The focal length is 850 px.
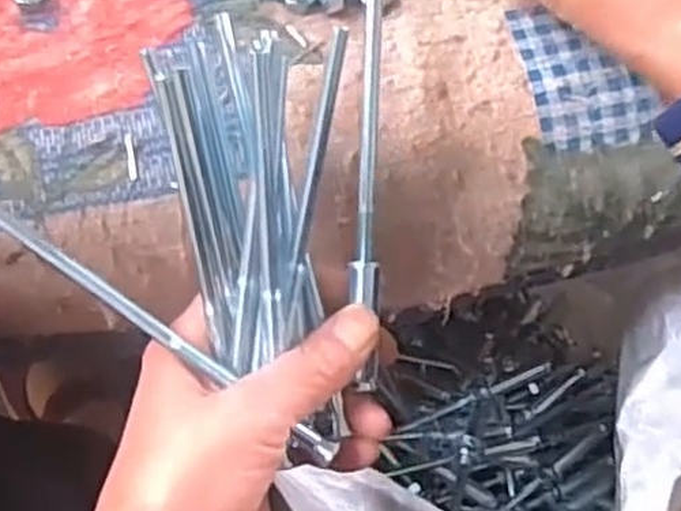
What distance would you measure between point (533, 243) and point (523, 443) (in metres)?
0.235

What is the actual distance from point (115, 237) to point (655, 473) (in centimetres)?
29.3

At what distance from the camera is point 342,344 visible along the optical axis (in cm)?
29.1

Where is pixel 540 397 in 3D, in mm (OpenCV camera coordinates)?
(137, 97, 604)

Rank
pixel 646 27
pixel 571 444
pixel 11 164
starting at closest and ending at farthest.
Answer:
pixel 646 27 → pixel 11 164 → pixel 571 444

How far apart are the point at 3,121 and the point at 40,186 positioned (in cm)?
3.0

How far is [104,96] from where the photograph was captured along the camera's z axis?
32.4cm

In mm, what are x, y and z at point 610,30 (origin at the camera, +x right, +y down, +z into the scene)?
(89, -74, 284)

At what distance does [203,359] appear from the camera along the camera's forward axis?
0.290 m

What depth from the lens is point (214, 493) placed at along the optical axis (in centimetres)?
26.1

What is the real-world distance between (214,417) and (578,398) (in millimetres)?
403

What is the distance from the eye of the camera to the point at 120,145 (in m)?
0.317

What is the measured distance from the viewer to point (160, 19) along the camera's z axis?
33.6 cm

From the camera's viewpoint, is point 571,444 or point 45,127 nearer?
point 45,127

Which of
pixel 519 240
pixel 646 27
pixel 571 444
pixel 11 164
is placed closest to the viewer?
pixel 646 27

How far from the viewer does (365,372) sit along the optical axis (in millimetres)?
312

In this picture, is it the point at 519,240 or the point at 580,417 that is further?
the point at 580,417

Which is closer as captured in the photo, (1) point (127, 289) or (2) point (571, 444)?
(1) point (127, 289)

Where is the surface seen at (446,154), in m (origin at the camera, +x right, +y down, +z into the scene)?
(0.041, -0.039, 0.334)

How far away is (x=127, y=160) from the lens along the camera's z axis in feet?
1.038

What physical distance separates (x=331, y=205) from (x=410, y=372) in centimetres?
32.8

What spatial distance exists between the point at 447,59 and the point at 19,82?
169 millimetres

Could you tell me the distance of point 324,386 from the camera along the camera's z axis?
0.929ft
